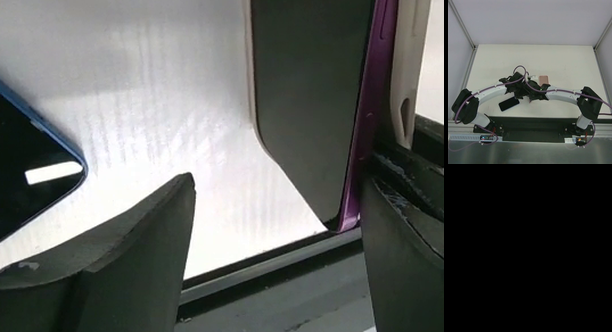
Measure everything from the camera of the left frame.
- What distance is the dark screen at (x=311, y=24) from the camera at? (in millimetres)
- 128 mm
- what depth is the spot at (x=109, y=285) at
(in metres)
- 0.081 m
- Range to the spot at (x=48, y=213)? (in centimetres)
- 20.2 cm
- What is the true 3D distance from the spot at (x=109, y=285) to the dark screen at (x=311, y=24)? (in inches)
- 3.6 in
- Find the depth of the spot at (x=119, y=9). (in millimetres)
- 154 mm
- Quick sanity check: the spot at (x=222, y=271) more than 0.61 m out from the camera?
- no
